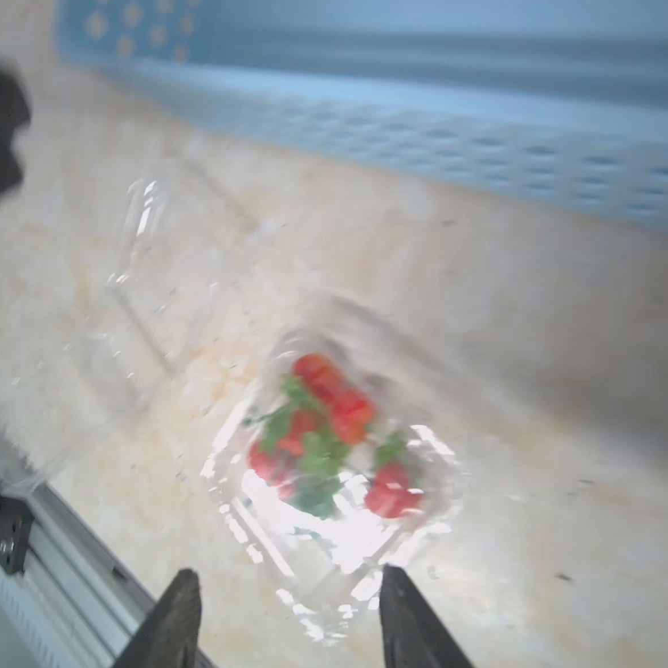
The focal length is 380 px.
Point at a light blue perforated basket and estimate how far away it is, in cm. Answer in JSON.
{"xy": [654, 74], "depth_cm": 13.1}
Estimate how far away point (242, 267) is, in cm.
22.8
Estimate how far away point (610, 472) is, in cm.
14.2
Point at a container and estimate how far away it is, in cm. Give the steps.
Position in the image: (334, 483)
Edge pixels: (252, 385), (422, 544)
Size in pixels = √((422 - 252)² + (544 - 385)²) = 233 px
True size ≈ 11.6 cm
Depth = focal length × true size / size in pixels = 380 × 11.6 / 233 = 18.9 cm
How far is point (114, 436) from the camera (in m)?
0.29
